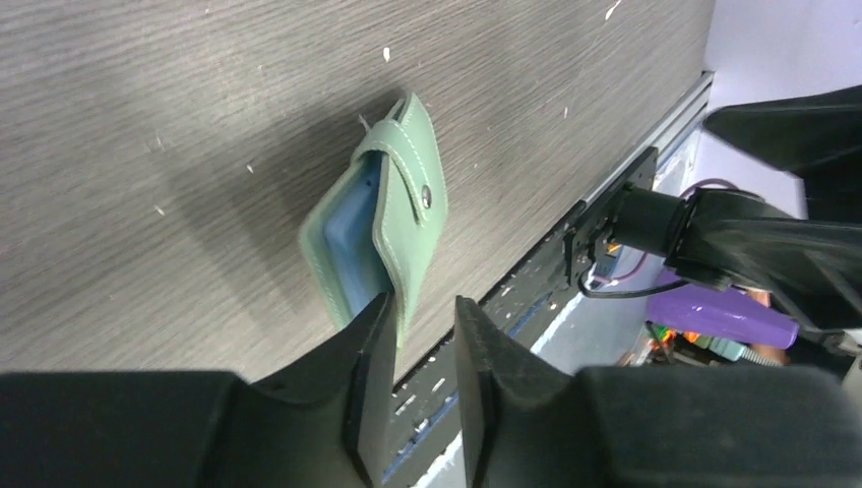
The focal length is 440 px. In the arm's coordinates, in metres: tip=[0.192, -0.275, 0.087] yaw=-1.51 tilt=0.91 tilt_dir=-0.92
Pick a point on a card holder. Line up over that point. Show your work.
Card holder: at (372, 226)
Where the gripper would land: (300, 239)
Error right in the picture ≈ -0.003 m
Error up in the picture ≈ 0.022 m
Picture right, in the arm's axes = (cos(yaw), sin(yaw)) = (cos(-1.51), sin(-1.51)) = (0.061, -0.998)
Picture up, in the arm's axes = (-sin(yaw), cos(yaw)) = (0.998, 0.061)
Move = error right × picture right + error up × picture up = -0.003 × (0.061, -0.998) + 0.022 × (0.998, 0.061) = (0.022, 0.004) m
Goal = tip + move = (0.192, -0.275) + (0.022, 0.004) = (0.214, -0.271) m
Length of the move = √(0.022² + 0.004²) = 0.022 m
Lined up before the move (within 0.02 m)? 0.022 ≥ 0.02, so no
